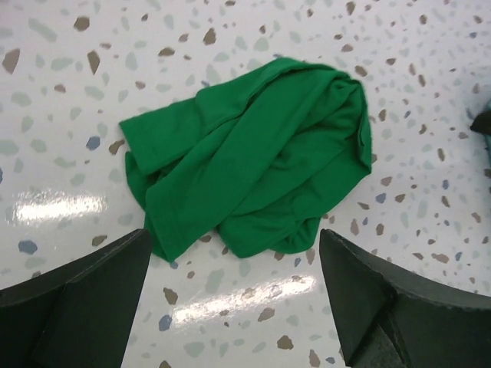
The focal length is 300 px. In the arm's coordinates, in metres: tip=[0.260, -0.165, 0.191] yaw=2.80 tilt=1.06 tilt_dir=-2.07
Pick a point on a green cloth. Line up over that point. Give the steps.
Green cloth: at (249, 159)
Going straight down, the gripper lands at: (198, 241)
Gap right in the image ~ 0.045 m
Gap up in the image ~ 0.080 m
Image right, in the arm's axes = (cos(yaw), sin(yaw)) = (cos(2.80), sin(2.80)) = (-0.942, 0.335)
Image up, in the arm's axes = (-sin(yaw), cos(yaw)) = (-0.335, -0.942)
Move = gap right * image right + gap up * image up = 0.045 * (-0.942, 0.335) + 0.080 * (-0.335, -0.942) = (-0.069, -0.060) m
Goal = tip + move = (0.260, -0.165) + (-0.069, -0.060) = (0.191, -0.225) m
Distance to move = sqrt((-0.069)**2 + (-0.060)**2) = 0.091 m
Lined up to begin with (within 0.02 m)? 0.091 >= 0.02, so no
